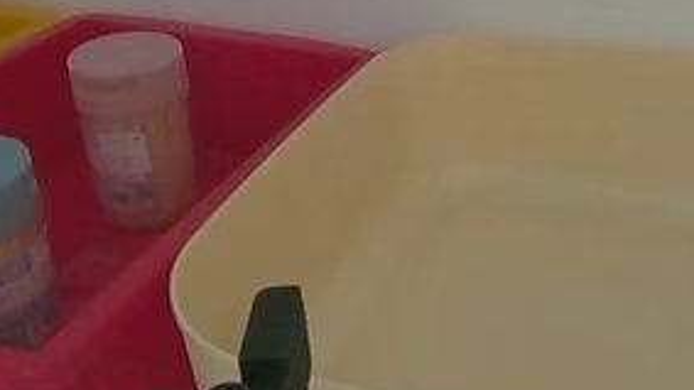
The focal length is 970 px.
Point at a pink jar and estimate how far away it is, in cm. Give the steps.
Position in the image: (131, 77)
Edges: (87, 139), (188, 119)
Apparent span = sqrt((188 - 87)**2 + (139 - 119)**2) = 103 px
Physical span ~ 4.4 cm
Depth = focal length * physical span / apparent span = 970 * 4.4 / 103 = 41.4 cm
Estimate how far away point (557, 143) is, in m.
0.478
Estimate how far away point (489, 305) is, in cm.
40.4
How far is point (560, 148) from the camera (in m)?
0.478
